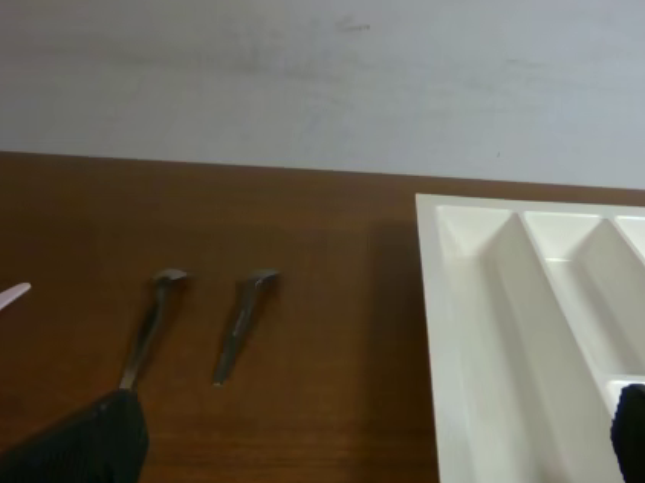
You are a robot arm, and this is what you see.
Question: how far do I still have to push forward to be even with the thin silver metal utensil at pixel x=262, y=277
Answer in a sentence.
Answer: Measured along the approach axis, the fingertips are short of the thin silver metal utensil at pixel x=262, y=277 by 28.9 cm.

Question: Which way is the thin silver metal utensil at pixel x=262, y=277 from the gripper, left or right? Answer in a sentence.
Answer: To center on the thin silver metal utensil at pixel x=262, y=277, the arm must translate left.

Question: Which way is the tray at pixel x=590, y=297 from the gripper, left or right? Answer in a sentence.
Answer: The lateral correction needed for the tray at pixel x=590, y=297 is to the right.

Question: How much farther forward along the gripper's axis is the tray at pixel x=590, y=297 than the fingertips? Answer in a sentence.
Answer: Moving straight along its axis, the tool tip reaches the level of the tray at pixel x=590, y=297 after 29.2 cm.

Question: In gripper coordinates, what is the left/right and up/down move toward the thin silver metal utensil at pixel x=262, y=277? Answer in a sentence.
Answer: It's 10.3 cm left and 14.1 cm down in the gripper's frame.

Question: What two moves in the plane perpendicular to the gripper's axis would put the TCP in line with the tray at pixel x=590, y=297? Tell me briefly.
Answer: The gripper should go 17.8 cm right and 16.2 cm down.

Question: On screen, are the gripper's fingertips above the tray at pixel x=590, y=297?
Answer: No.

